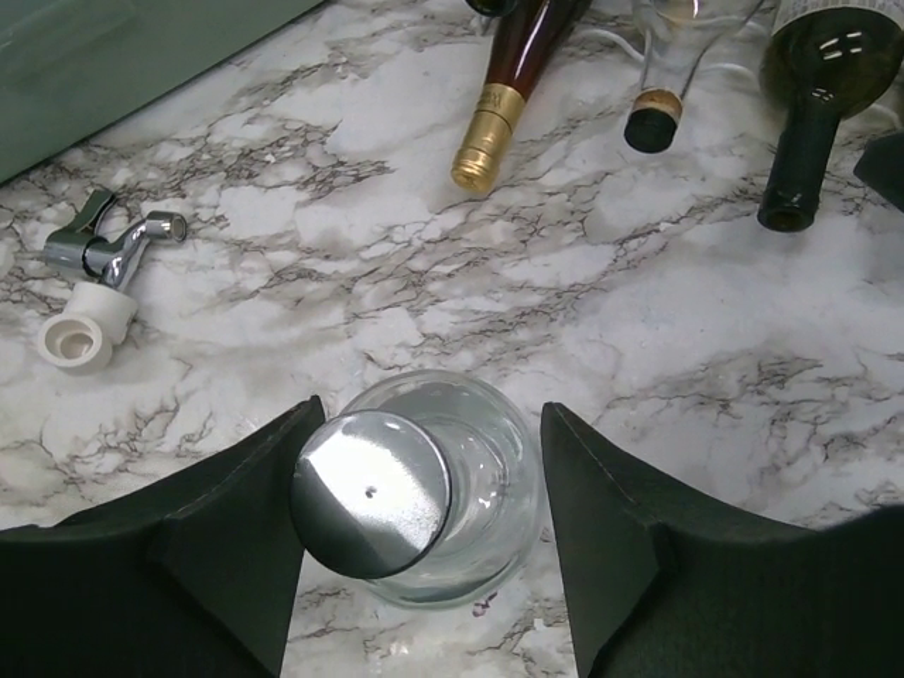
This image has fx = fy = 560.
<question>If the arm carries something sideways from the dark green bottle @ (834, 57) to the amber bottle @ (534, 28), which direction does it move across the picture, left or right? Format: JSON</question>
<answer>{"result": "left"}</answer>
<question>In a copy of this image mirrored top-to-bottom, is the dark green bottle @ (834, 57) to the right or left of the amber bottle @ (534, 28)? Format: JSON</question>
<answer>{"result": "right"}</answer>
